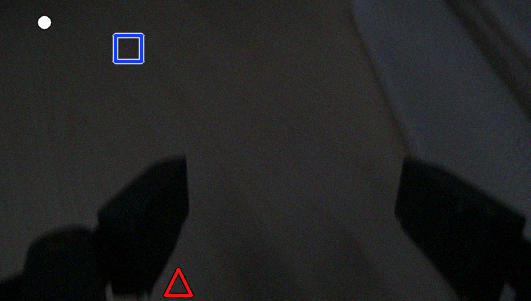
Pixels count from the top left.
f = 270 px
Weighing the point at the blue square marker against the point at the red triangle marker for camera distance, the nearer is the point at the red triangle marker.
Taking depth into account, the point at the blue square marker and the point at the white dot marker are 9.3 cm apart.
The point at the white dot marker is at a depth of 23.0 cm.
